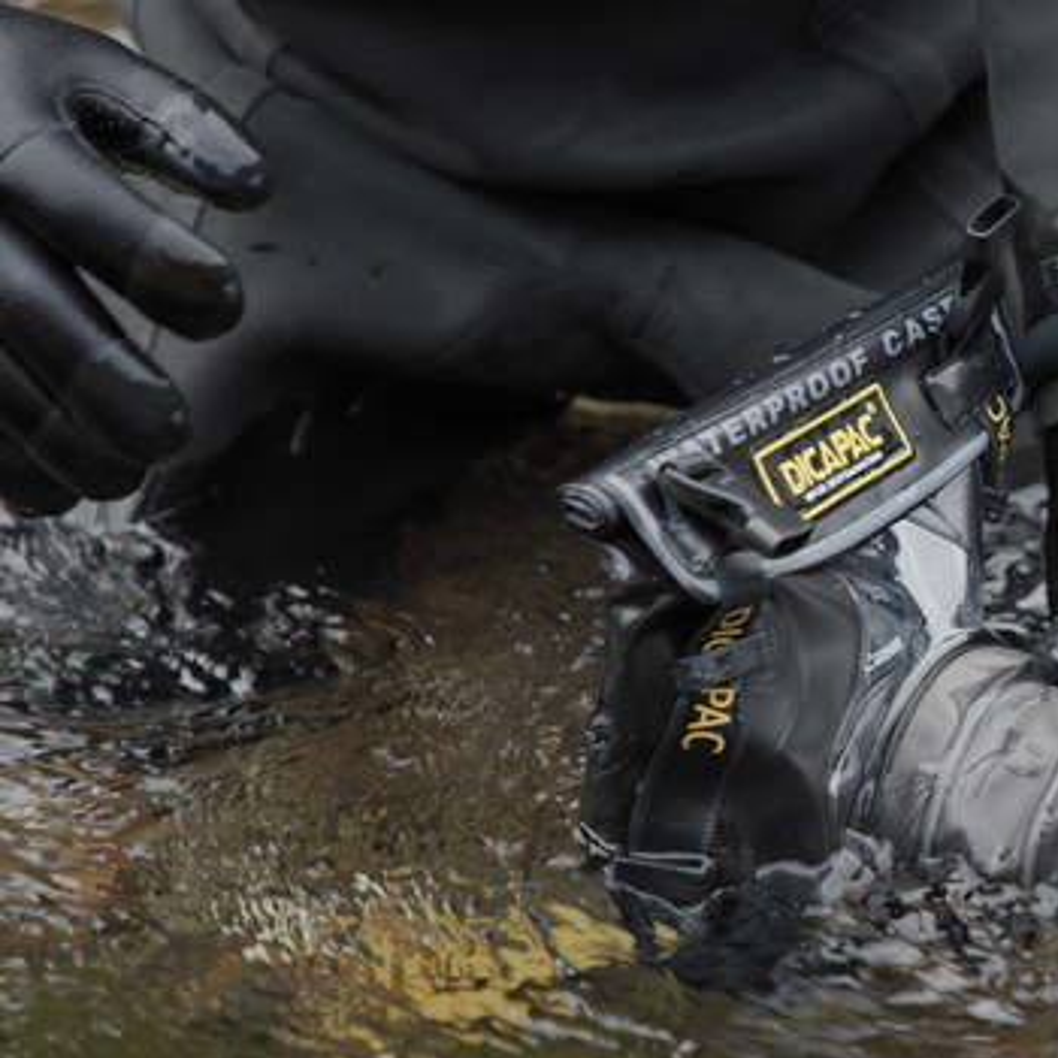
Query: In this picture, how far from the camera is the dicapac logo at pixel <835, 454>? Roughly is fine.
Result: 1.3 meters.
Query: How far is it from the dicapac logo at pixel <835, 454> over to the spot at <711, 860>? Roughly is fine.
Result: 0.2 meters.
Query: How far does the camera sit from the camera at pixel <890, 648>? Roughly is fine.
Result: 1.3 meters.
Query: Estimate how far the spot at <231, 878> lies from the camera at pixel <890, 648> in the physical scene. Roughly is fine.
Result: 0.3 meters.
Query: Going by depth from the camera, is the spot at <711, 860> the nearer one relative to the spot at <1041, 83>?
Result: Yes.
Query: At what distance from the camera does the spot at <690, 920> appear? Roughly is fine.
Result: 1.3 meters.
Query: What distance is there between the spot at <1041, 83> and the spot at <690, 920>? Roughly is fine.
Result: 0.4 meters.
